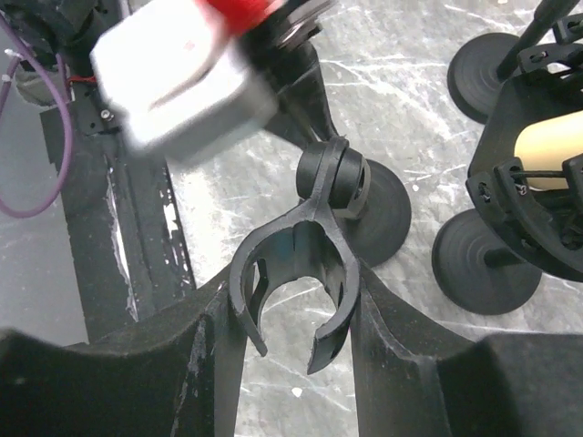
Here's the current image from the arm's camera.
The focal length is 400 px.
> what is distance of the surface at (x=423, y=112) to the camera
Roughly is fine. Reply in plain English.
I'd say 437 millimetres.
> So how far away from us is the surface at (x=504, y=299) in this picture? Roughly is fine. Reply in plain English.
380 millimetres.
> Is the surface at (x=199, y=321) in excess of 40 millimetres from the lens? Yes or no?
Yes
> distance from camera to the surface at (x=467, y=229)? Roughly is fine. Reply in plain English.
The surface at (x=467, y=229) sits about 395 millimetres away.
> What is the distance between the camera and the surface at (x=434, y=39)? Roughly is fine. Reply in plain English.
Looks like 453 millimetres.
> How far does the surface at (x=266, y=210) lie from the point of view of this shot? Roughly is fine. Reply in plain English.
432 millimetres or so.
